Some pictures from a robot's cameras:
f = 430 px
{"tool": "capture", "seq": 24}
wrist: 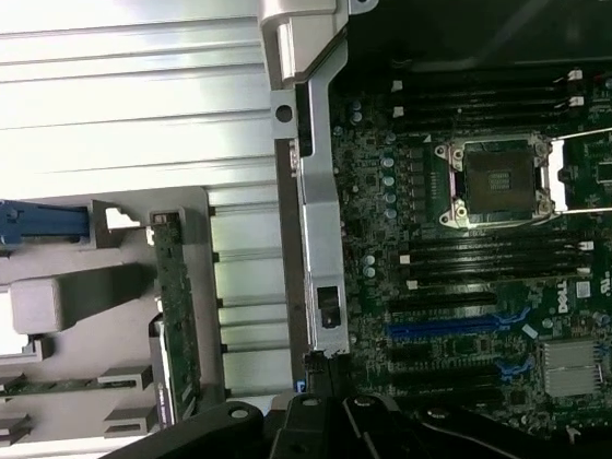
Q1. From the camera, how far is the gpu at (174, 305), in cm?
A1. 30.1 cm

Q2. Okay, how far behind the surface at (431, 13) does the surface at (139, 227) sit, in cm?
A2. 10.7 cm

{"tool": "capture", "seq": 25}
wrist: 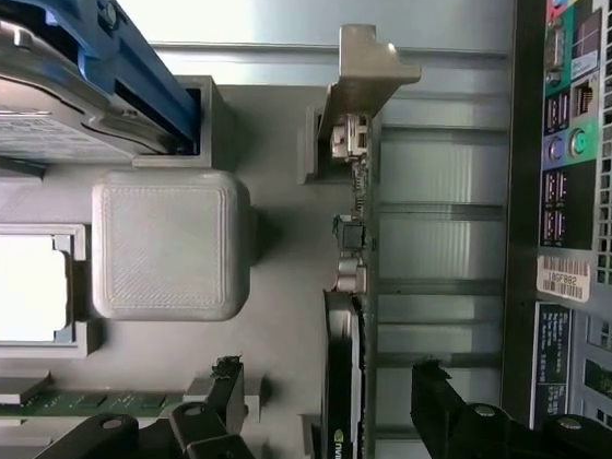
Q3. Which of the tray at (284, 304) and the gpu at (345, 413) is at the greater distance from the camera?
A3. The tray

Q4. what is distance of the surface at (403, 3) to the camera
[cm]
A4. 22.3 cm

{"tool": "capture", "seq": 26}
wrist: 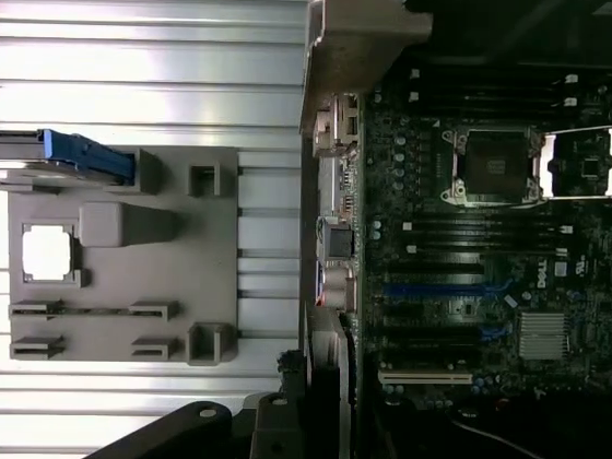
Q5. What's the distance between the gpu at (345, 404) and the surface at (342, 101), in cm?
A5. 9.0 cm

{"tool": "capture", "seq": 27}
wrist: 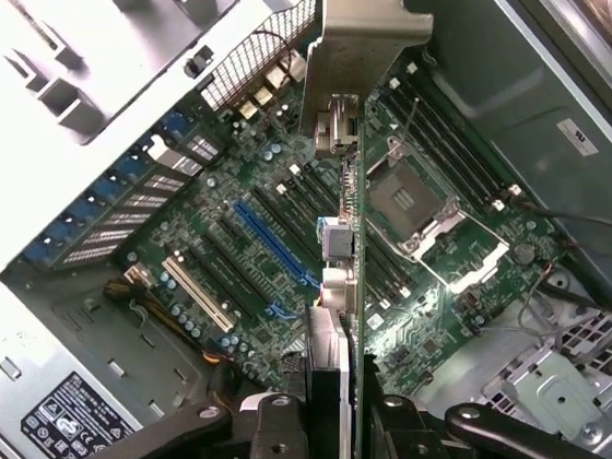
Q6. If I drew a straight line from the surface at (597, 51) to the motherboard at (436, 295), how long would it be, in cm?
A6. 28.8 cm

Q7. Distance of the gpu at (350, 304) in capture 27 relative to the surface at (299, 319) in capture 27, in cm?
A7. 26.7 cm

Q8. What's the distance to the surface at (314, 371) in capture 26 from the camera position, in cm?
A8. 12.2 cm

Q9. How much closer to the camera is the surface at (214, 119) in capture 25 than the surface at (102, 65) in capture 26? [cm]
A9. 22.9 cm

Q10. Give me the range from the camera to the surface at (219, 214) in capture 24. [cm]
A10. 36.8 cm

